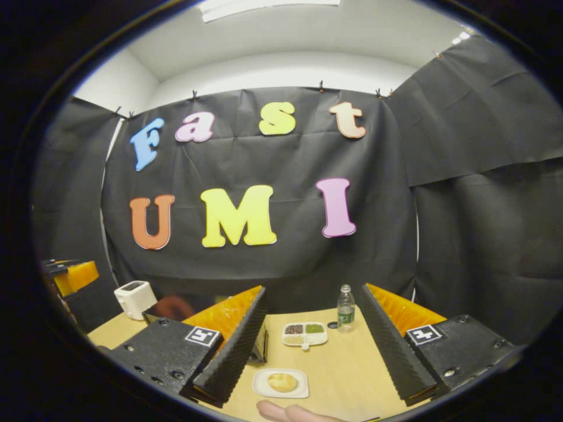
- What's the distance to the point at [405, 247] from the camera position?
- approx. 767 mm
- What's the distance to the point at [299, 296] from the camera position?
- approx. 778 mm
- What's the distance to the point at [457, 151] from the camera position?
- approx. 448 mm
